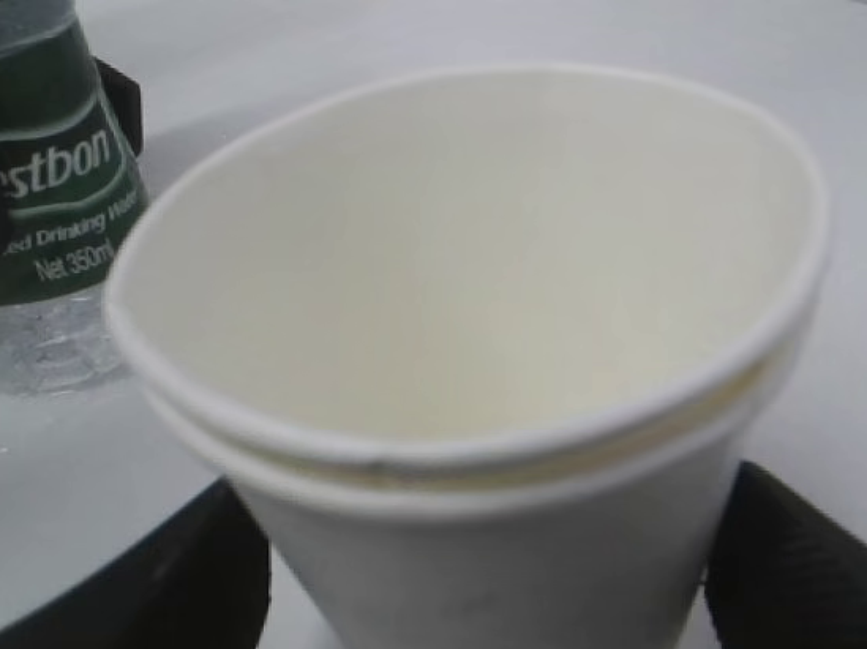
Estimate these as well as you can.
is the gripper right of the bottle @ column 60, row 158 yep
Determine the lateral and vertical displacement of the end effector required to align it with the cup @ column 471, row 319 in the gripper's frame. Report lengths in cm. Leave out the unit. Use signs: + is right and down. -0.2, -2.5
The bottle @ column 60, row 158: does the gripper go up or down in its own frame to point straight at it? up
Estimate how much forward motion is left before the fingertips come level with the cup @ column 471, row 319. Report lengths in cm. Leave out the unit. 1.9
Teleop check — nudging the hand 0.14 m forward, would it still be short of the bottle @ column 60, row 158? nope
